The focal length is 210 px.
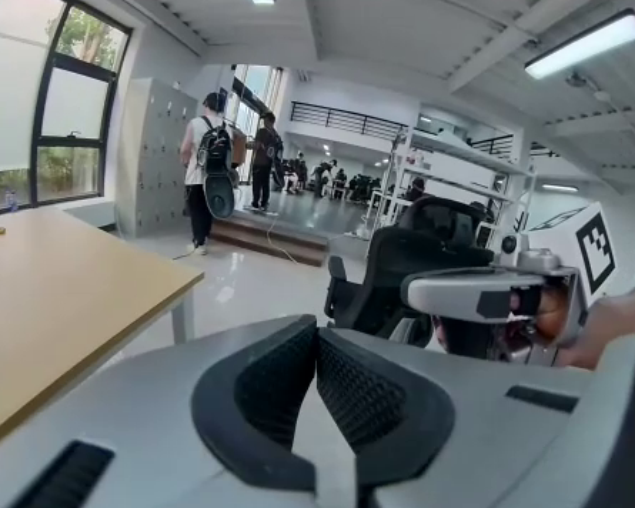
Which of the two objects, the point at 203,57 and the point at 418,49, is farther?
the point at 203,57

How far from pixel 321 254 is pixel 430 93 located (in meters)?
2.769

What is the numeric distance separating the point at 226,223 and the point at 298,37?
107.85 inches

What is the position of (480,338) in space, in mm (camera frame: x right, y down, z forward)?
(141, 78, 160)

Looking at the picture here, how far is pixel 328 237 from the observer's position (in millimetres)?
3233

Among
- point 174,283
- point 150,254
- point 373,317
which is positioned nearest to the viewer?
point 174,283

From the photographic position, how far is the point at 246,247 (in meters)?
2.691

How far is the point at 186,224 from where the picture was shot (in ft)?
9.270

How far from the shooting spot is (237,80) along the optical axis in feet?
12.194

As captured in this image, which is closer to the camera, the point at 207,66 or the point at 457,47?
the point at 457,47

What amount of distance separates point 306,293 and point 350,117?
4072 millimetres

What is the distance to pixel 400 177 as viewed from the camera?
2.403m

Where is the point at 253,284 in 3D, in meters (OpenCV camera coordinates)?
(-0.601, 0.296, 1.992)

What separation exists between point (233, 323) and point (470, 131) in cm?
622.4

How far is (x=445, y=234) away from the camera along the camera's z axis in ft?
2.232

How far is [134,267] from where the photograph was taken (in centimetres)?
50.2

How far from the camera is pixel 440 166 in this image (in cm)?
280.0

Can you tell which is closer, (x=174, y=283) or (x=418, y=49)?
(x=174, y=283)

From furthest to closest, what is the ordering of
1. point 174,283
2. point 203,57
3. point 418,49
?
point 203,57 > point 418,49 > point 174,283

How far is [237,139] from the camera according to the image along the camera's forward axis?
3.695 m

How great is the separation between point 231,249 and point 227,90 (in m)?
3.341

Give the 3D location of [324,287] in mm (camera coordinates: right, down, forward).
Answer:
(74, 352, 2256)

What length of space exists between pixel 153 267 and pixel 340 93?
5094 mm
